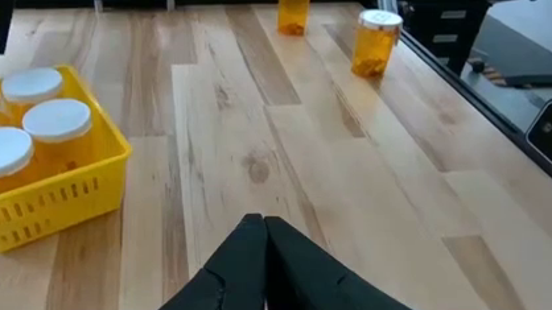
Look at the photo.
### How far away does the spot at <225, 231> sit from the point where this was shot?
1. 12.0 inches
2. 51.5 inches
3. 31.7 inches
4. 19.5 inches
1

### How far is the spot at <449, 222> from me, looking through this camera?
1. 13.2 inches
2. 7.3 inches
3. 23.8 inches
1

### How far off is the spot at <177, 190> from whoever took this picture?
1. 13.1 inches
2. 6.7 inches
1

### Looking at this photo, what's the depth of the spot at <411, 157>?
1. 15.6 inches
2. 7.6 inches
1

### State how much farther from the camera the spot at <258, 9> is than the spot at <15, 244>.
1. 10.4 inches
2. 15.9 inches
2

